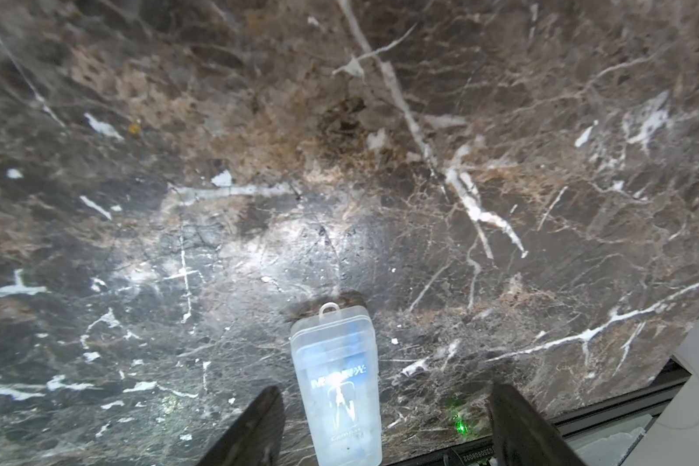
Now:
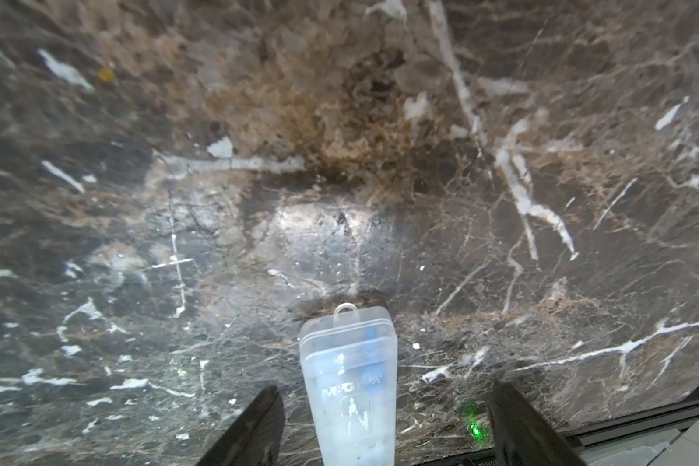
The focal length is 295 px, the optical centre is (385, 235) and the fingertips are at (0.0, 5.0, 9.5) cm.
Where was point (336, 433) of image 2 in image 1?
[326, 424]
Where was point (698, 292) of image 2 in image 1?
[641, 281]
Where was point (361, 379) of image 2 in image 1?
[345, 369]
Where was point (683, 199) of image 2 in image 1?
[611, 202]
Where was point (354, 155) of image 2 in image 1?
[330, 179]
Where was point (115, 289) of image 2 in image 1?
[132, 299]
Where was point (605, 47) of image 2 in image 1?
[523, 87]
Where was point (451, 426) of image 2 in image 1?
[434, 419]
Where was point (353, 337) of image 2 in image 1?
[336, 332]
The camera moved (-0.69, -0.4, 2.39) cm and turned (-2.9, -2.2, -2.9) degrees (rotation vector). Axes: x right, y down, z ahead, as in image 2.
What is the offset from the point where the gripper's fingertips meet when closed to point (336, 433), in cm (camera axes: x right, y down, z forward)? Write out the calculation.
In image 1: (326, 424)
Lens distortion: small
Corrected for the turn = (326, 424) rotated by (2.9, 2.2, 2.9) degrees = (331, 400)
Shift in y = 400 − 433 = -33 px
Pixels from centre = 400 − 235 = 165 px
Depth = (focal length × move down − pixels from centre × move ahead) ÷ shift = (295 × (-0.4) − 165 × 2.39) ÷ (-33) = (-118 − 394.35) ÷ (-33) = -512.35 ÷ (-33) = 15.5 cm
Right of the camera ≈ -2.6 cm
Down from the camera ≈ 9.8 cm
Offset = (right, down, depth) − fingertips = (-2.6, 9.8, 15.5) − (0.0, 5.0, 9.5) = (-2.6, 4.8, 6.0) cm
Is that point where the fingertips would close? no
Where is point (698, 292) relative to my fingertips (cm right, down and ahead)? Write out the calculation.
In image 1: (641, 281)
Lens distortion: small
Corrected for the turn = (641, 281) rotated by (2.9, 2.2, 2.9) degrees = (657, 281)
Shift in x = 657 − 698 = -41 px
Pixels from centre = 657 − 385 = 272 px
Depth = (focal length × move right − pixels from centre × move ahead) ÷ shift = (295 × (-0.69) − 272 × 2.39) ÷ (-41) = (-203.55 − 650.08) ÷ (-41) = -853.63 ÷ (-41) = 20.8 cm
Right of the camera ≈ 22.2 cm
Down from the camera ≈ 3.8 cm
Offset = (right, down, depth) − fingertips = (22.2, 3.8, 20.8) − (0.0, 5.0, 9.5) = (22.2, -1.2, 11.3) cm
Is that point where the fingertips would close? no
